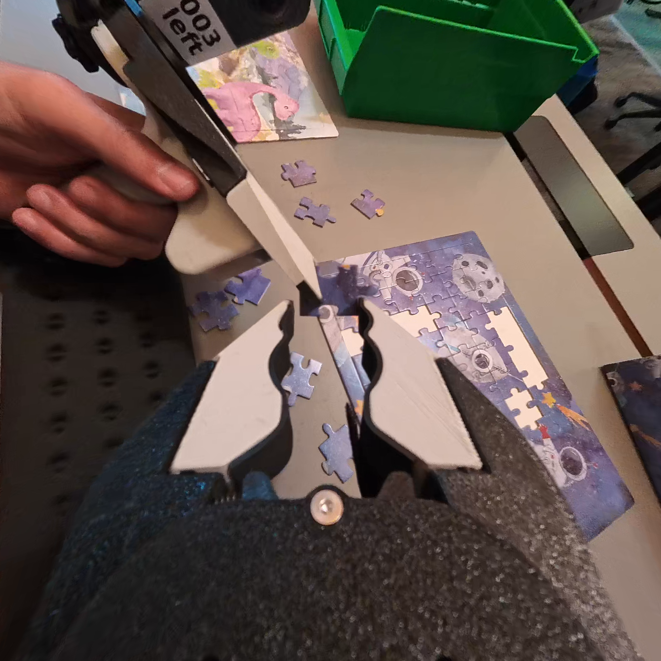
I want to know how far the green bin at <447, 67> is from the camera.
~306 millimeters
Out of the point at <365, 621> and the grey bench at <447, 186>, which one is the farther away?
the grey bench at <447, 186>
Is the point at <4, 634> more in the foreground than the dinosaur picture card at <264, 93>?
yes
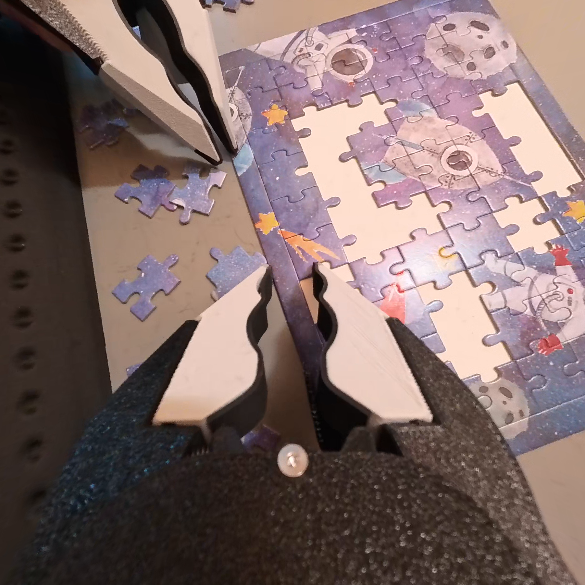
I want to know how far the puzzle at <146, 285> is from the camera.
~158 millimeters
Out of the point at <538, 136> and the point at <168, 382>, which one is the farther away?
the point at <538, 136>
Is the point at <33, 147> more in the foreground than the point at <493, 7>?
yes
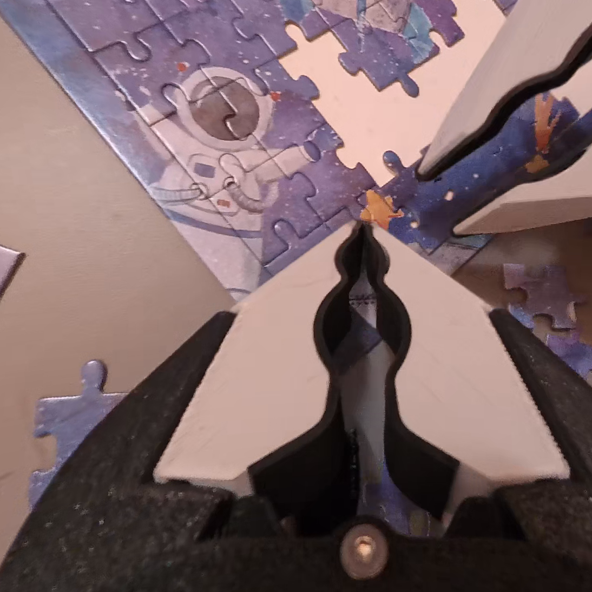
I want to know how far the point at <209, 175> is from the camera.
~160 millimeters
Out of the point at <138, 130> and the point at <414, 385>, which one is the farther away?
the point at <138, 130>
Is the point at <465, 487> more in the foreground than the point at <277, 125>?
yes
